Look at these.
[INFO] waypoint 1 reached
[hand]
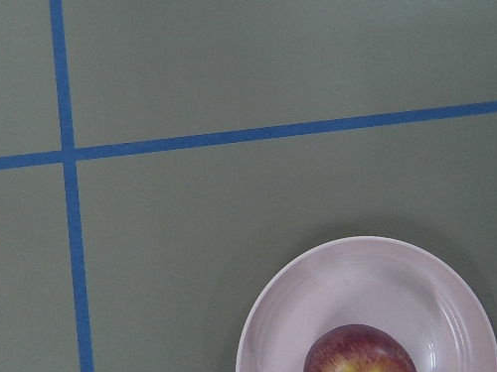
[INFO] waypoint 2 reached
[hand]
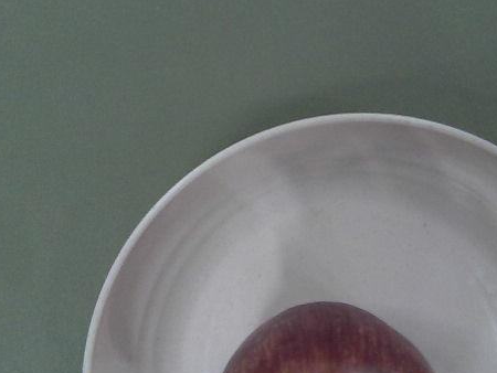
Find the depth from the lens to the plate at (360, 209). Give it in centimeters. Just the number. 20.2
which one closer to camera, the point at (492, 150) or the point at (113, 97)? point at (492, 150)
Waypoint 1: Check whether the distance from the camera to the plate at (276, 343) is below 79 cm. Yep.
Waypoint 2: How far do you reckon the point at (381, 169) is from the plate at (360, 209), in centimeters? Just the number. 1.8
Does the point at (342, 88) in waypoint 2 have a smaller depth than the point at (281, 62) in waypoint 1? Yep.
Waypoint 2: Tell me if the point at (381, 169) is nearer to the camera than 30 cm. Yep.
